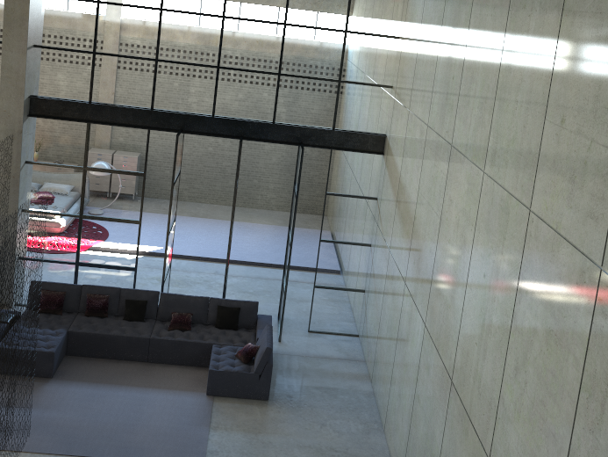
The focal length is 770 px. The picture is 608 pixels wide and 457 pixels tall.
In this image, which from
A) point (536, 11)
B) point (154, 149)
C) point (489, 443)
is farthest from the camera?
point (154, 149)

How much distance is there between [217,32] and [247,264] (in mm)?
6290

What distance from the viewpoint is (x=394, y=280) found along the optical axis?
1198 cm

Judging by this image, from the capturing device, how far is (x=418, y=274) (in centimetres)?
1040

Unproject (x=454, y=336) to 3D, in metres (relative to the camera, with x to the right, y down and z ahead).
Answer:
(1.62, 1.13, 8.52)

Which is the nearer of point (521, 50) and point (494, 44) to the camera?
point (521, 50)

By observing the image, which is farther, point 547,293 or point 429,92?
point 429,92

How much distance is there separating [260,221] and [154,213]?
2.81m

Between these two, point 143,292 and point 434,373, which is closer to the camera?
point 434,373

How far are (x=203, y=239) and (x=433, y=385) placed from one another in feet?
34.4

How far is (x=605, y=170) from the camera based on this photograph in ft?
17.0

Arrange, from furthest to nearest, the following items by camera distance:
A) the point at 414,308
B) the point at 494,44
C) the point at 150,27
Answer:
1. the point at 150,27
2. the point at 414,308
3. the point at 494,44

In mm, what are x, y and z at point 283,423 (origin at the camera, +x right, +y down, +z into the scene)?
(-290, 2769, 11761)

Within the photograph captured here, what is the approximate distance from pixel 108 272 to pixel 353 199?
15.2 ft

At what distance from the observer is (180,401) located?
12.0 metres

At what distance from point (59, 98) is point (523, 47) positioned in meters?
9.00

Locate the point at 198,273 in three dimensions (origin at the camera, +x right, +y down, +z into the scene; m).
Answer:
(-2.26, 0.94, 16.93)

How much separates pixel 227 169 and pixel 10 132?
30.1 feet

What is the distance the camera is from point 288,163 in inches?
862

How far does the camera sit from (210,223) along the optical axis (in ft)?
66.0

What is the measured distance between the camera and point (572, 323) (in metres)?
5.60

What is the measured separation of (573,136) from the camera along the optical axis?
572 centimetres

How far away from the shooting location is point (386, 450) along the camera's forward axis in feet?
37.5
